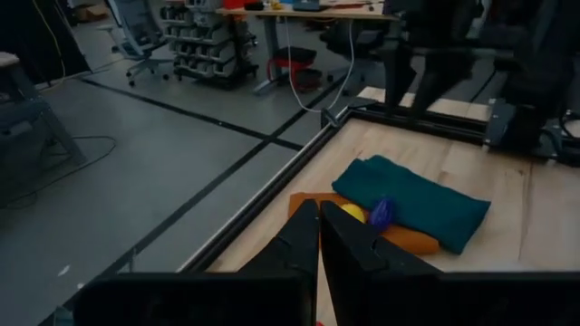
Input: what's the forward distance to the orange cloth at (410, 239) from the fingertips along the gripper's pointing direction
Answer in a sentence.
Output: The approach depth from the fingertips to the orange cloth at (410, 239) is about 0.284 meters.
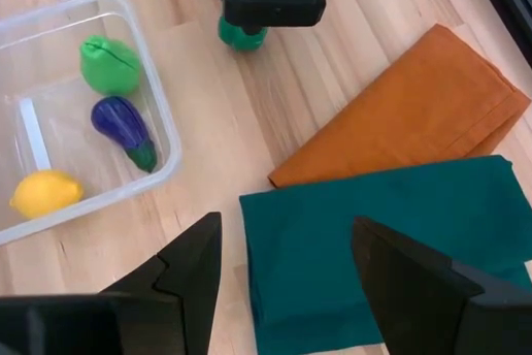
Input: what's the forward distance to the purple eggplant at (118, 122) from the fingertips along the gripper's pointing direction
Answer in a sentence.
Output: The approach depth from the fingertips to the purple eggplant at (118, 122) is about 0.178 meters.
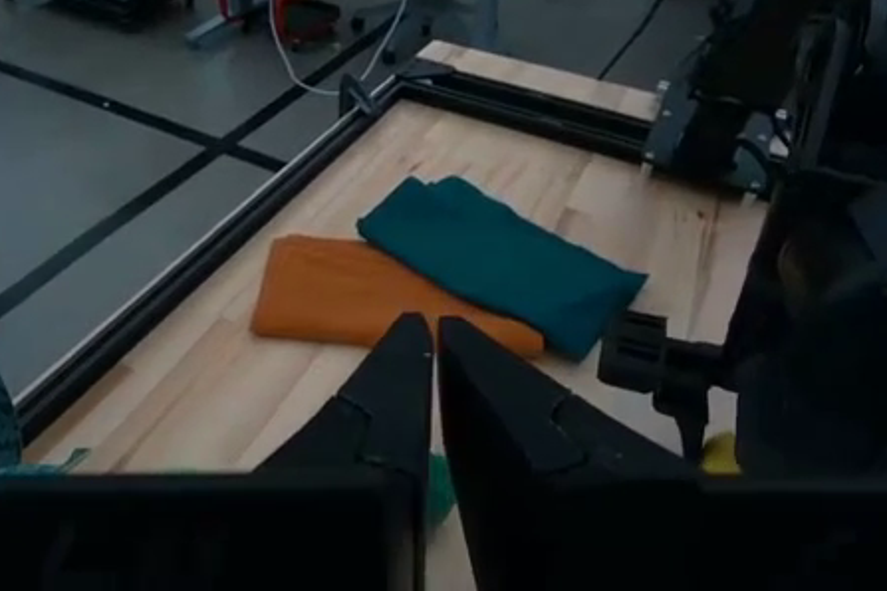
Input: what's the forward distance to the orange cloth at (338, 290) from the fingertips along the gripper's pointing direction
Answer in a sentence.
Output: The approach depth from the fingertips to the orange cloth at (338, 290) is about 0.409 meters.
